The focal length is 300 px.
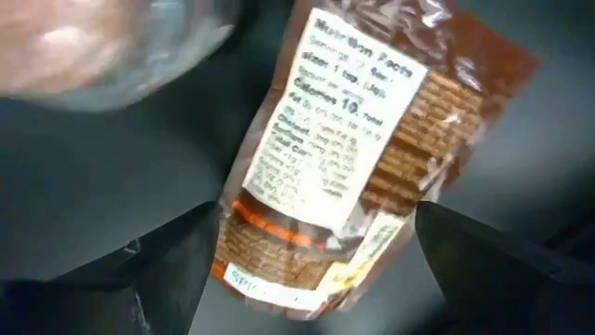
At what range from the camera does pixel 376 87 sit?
0.284 ft

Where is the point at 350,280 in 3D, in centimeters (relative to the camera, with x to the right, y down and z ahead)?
(2.2, 4.6, 12.0)

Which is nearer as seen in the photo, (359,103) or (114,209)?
(359,103)

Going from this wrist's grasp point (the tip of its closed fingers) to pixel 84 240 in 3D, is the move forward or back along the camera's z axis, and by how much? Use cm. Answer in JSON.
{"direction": "forward", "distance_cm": 3.0}

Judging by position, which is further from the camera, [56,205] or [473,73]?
[56,205]

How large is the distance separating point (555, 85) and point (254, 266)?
4.73 inches

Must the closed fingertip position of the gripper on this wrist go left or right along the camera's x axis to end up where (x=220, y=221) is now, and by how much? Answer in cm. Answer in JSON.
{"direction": "left", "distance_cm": 3.8}

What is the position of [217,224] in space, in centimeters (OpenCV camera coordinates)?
(-2.7, 2.0, 10.4)

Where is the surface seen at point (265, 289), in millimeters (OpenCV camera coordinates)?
(-12, 47, 116)

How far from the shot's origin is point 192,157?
0.379 ft

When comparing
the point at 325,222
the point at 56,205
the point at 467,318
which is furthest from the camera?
the point at 56,205

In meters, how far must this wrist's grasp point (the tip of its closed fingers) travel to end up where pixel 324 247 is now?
0.011

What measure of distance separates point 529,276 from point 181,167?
11.1 cm

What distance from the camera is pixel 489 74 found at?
0.090 m

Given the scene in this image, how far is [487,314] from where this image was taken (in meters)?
0.073

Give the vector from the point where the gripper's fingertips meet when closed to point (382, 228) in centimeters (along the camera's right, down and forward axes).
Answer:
(2.1, 0.4, 0.1)

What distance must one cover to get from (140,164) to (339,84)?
0.271 feet

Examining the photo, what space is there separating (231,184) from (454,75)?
7.9 cm

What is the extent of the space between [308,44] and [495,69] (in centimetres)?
5.7

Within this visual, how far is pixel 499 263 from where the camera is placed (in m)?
0.069

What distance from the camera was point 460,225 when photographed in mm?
83

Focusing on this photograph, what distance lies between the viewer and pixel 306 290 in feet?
0.386

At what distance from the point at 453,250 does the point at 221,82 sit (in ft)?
0.288

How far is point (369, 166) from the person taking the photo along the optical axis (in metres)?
0.097

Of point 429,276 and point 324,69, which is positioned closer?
point 324,69

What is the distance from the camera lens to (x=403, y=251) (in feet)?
0.452

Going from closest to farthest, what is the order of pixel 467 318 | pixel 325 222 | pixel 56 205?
1. pixel 467 318
2. pixel 325 222
3. pixel 56 205
